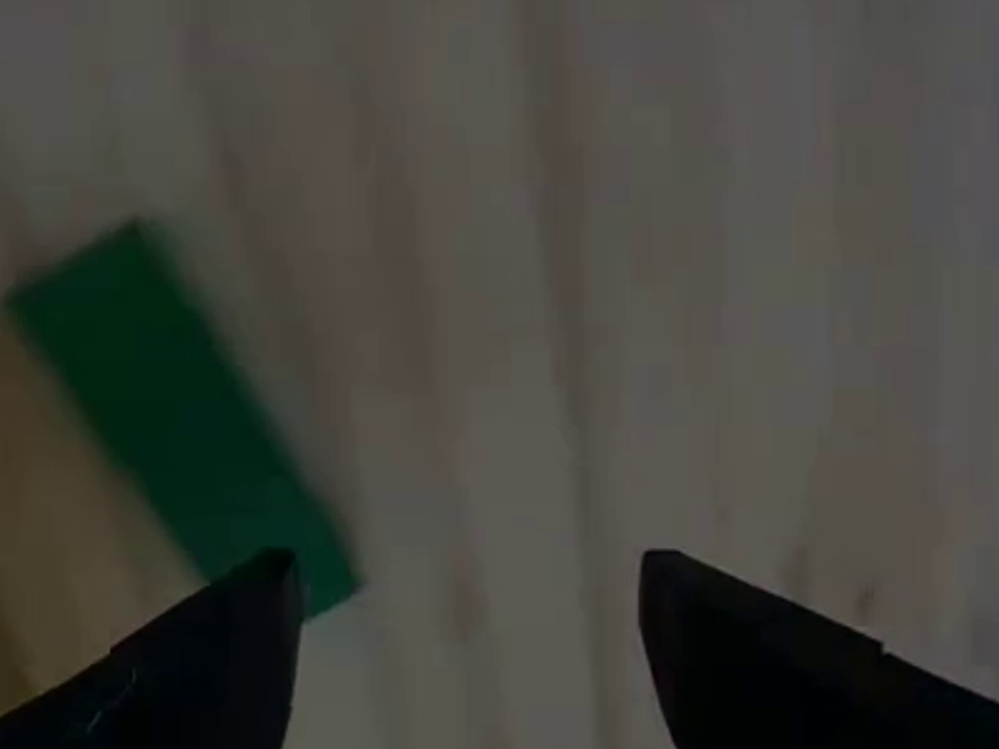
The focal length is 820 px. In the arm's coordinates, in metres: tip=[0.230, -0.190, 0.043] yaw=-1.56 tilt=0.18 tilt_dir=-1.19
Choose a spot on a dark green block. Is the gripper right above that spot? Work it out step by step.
Dark green block: at (179, 414)
Spot straight below the gripper: (403, 453)
Error right in the picture ~ -0.041 m
Error up in the picture ~ 0.012 m
Picture right, in the arm's axes = (cos(yaw), sin(yaw)) = (cos(-1.56), sin(-1.56)) = (0.011, -1.000)
Picture up, in the arm's axes = (-sin(yaw), cos(yaw)) = (1.000, 0.011)
Move = error right * picture right + error up * picture up = -0.041 * (0.011, -1.000) + 0.012 * (1.000, 0.011) = (0.012, 0.041) m
New position = tip + move = (0.230, -0.190) + (0.012, 0.041) = (0.242, -0.149) m
Distance to move = sqrt(0.012**2 + 0.041**2) = 0.043 m
Lined up (within 0.02 m)? 0.043 >= 0.02, so no
